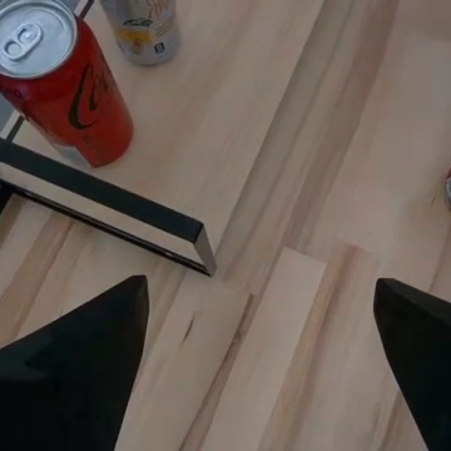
Prompt: what's the forward distance to the slim silver pineapple-print can near <139, 26> from the fingertips along the approach axis
Response: 24.3 cm

Prompt: What's the planar correction from the current tool axis to the slim silver pineapple-print can near <139, 26>?
Response: left by 8.4 cm, up by 9.5 cm

